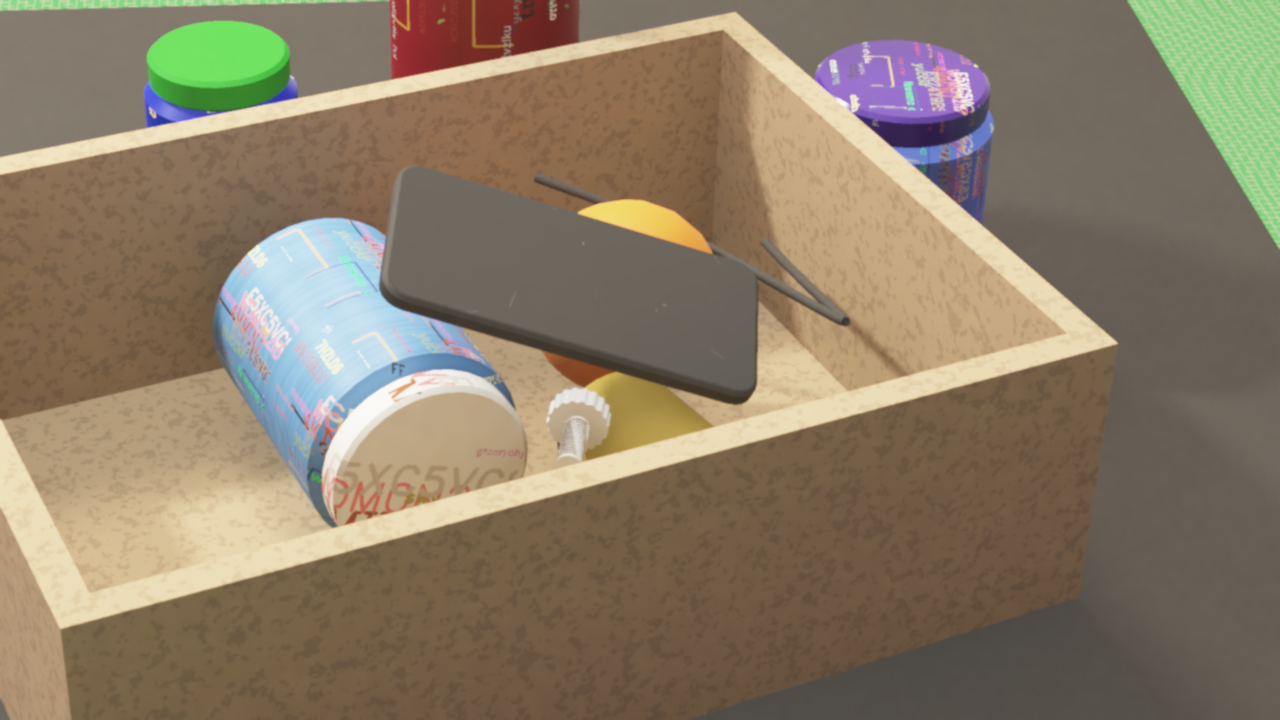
Comparing point (747, 207) and the jar at (360, 378), the smaller distance from the camera belongs to the jar at (360, 378).
Given the phone at (570, 285) and point (283, 56), the farther one from the lens is point (283, 56).
Measured point to point, the phone at (570, 285) and the jar at (360, 378) are 0.09 meters apart.
The estimated distance from the bolt at (577, 424) to point (747, 207) is 0.23 meters.
